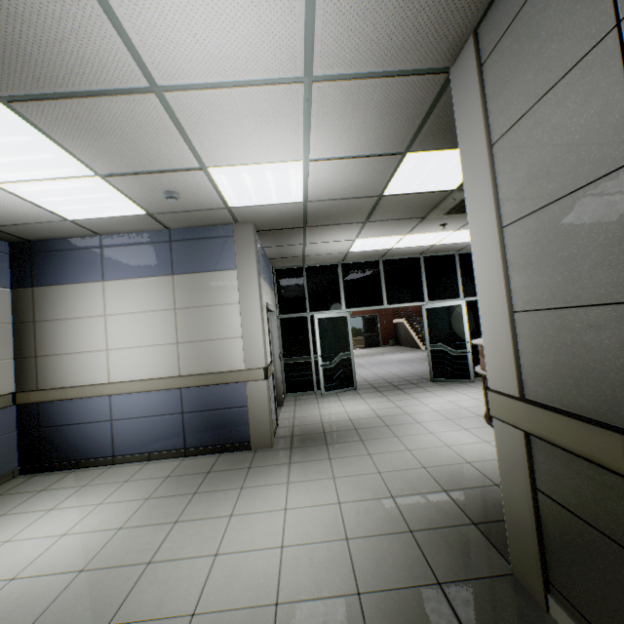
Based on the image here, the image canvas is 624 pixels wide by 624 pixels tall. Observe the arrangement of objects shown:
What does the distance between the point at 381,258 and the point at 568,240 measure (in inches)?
268

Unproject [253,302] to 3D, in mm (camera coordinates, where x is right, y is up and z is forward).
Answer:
(-848, 135, 4559)

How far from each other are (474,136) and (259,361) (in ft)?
11.8

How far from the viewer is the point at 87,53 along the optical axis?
175cm

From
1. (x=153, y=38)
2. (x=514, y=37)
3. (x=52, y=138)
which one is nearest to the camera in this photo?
(x=514, y=37)

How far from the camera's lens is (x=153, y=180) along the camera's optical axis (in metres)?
3.19

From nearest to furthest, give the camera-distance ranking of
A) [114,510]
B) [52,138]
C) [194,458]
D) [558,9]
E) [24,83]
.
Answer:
[558,9] → [24,83] → [52,138] → [114,510] → [194,458]

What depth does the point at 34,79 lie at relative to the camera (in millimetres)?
1887

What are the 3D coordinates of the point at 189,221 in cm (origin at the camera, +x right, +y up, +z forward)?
(-172, 127, 438)

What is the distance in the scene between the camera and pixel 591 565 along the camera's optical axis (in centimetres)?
141

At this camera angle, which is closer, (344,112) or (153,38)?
(153,38)

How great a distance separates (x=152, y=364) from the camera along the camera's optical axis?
449 centimetres

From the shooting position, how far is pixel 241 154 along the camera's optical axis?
2.87 m

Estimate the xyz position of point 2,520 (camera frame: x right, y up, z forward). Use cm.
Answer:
(-314, -211, 317)

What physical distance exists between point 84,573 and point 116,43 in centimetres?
350

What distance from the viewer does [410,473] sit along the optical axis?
10.9 ft

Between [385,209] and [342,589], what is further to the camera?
[385,209]

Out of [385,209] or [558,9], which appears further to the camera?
[385,209]

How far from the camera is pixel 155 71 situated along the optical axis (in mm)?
1912

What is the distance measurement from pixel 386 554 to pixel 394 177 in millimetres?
3597

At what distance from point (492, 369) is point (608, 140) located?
50.1 inches

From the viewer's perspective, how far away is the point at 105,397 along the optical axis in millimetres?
4441

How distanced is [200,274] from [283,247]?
2036 millimetres
